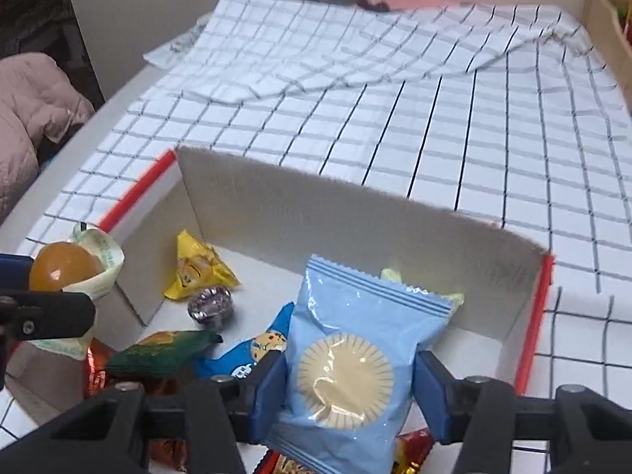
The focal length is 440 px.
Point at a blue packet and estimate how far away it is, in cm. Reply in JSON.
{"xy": [352, 375], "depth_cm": 14.0}
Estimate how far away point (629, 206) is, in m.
0.41
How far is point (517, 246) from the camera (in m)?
0.25
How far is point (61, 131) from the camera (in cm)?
85.1
